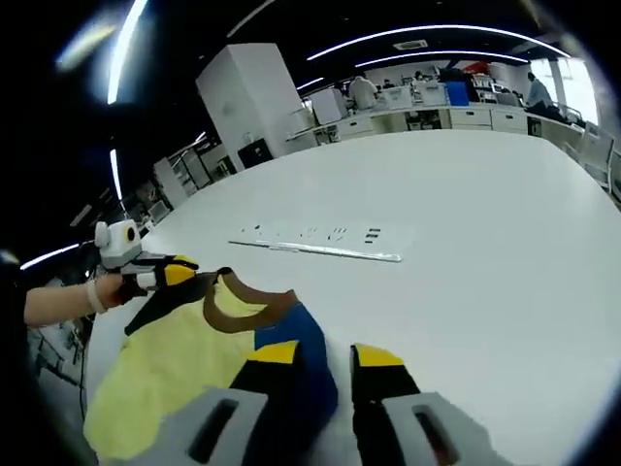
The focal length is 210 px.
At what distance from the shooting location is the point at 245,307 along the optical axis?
0.184 metres

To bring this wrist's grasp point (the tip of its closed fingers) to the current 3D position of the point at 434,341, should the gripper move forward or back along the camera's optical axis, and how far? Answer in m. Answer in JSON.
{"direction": "back", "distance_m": 0.019}

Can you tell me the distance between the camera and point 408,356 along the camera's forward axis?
10.8 centimetres

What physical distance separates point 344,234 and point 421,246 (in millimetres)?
88

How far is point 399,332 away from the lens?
124 millimetres

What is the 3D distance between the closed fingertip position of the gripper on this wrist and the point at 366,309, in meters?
0.031

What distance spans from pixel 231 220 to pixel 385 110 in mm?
1917

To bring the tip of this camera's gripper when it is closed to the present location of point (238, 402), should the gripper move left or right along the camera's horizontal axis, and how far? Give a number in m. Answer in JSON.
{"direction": "left", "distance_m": 0.040}

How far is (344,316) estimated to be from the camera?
5.87 inches

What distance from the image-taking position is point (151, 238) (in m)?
0.828

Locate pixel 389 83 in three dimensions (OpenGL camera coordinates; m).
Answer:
(1.901, 4.748, -4.245)

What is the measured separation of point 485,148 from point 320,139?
3.113 meters

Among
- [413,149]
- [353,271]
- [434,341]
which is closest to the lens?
[434,341]

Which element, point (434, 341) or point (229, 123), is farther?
point (229, 123)

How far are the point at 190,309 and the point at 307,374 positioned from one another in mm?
193

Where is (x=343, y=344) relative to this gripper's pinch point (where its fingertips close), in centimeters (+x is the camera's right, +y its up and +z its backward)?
(0.2, -1.1, -0.4)

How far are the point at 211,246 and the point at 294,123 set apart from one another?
7.563ft

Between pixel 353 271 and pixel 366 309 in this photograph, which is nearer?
pixel 366 309

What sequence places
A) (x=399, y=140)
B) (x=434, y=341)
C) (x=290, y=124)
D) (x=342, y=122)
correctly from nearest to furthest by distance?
(x=434, y=341) → (x=399, y=140) → (x=342, y=122) → (x=290, y=124)

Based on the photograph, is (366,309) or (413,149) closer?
(366,309)

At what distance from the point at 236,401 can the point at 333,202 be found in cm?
28.9

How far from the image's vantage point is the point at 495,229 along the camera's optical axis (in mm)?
152

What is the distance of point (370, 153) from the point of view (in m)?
0.469

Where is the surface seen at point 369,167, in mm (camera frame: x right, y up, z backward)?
(93, 165, -387)

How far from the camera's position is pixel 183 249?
0.420 m

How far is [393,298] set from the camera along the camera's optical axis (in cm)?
14.7

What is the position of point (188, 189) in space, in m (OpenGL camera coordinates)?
(-3.807, 1.662, -4.690)
